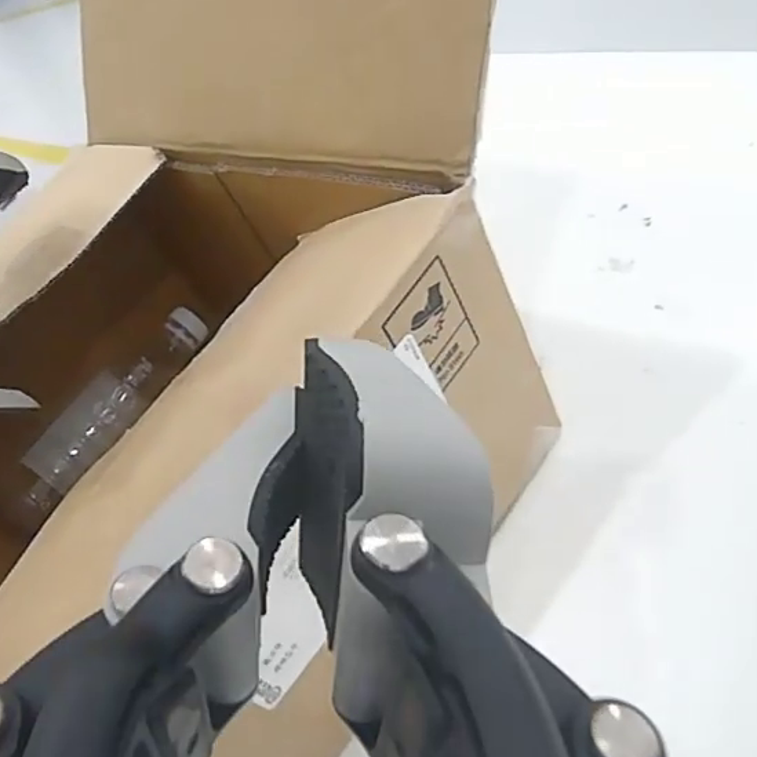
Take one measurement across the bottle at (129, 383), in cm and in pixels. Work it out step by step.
True size ≈ 16.8 cm
Endpoints: (17, 505), (194, 313)
Size in pixels = √((194 − 17)² + (505 − 313)²) = 261 px
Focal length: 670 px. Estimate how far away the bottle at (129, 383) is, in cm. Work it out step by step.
Depth = focal length × true size / size in pixels = 670 × 16.8 / 261 = 43.1 cm
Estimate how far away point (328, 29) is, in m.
0.25
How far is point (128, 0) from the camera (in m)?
0.36
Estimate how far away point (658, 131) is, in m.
0.42
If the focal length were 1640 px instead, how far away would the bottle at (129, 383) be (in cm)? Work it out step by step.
Depth = focal length × true size / size in pixels = 1640 × 16.8 / 261 = 105.6 cm
